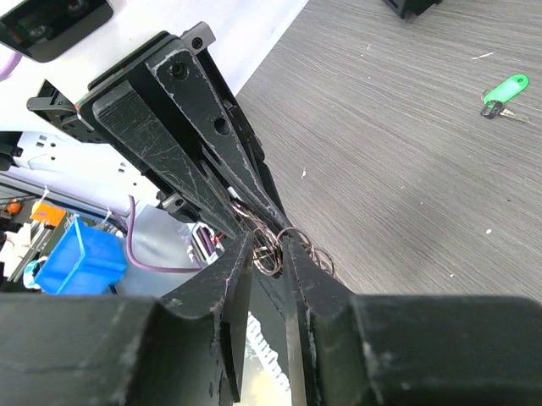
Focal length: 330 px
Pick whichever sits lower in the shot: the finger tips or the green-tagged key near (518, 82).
The finger tips.
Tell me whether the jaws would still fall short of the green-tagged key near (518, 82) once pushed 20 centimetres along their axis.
Yep.
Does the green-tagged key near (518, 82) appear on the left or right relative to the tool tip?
Right.
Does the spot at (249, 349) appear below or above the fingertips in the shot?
Below.
